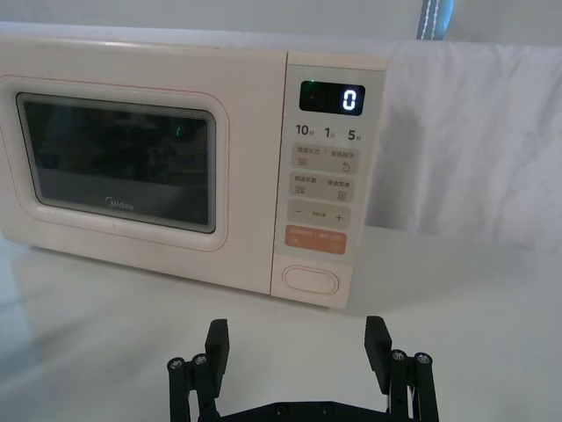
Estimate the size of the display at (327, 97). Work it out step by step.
True size ~ 5.2 cm
Opposite edges: (300, 94), (362, 101)
Size in the image = sqrt((362 - 300)**2 + (101 - 94)**2) = 62 px
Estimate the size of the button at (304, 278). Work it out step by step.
True size ~ 5.6 cm
Opposite edges: (283, 275), (338, 284)
Size in the image = sqrt((338 - 283)**2 + (284 - 275)**2) = 56 px
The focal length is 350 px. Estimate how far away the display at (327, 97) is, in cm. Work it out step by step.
Depth = focal length * true size / size in the image = 350 * 5.2 / 62 = 29.4 cm
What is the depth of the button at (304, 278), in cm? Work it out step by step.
Depth = focal length * true size / size in the image = 350 * 5.6 / 56 = 35.0 cm
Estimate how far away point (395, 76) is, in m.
0.563
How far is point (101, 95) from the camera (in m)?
0.329
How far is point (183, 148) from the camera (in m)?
0.338
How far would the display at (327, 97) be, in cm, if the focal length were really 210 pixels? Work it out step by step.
Depth = focal length * true size / size in the image = 210 * 5.2 / 62 = 17.6 cm
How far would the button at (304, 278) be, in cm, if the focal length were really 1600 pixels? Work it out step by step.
Depth = focal length * true size / size in the image = 1600 * 5.6 / 56 = 160.0 cm
